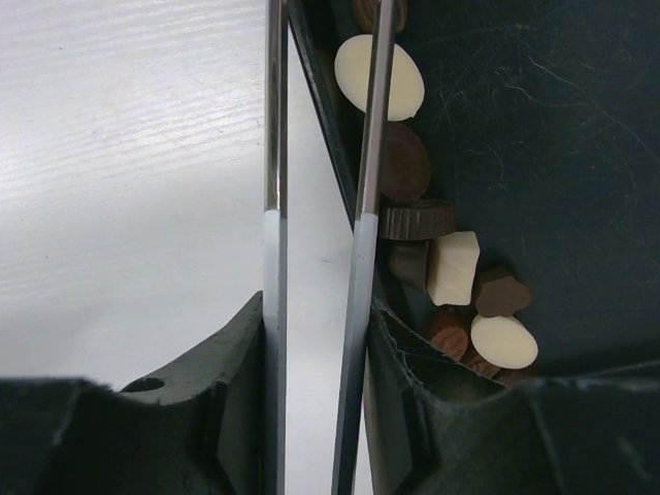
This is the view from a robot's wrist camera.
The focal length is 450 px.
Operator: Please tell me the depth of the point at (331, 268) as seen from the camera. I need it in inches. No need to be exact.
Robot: around 9 in
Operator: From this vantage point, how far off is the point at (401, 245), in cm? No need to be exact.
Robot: around 21 cm
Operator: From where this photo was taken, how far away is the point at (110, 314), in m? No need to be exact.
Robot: around 0.25 m
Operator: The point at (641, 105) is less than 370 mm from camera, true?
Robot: yep
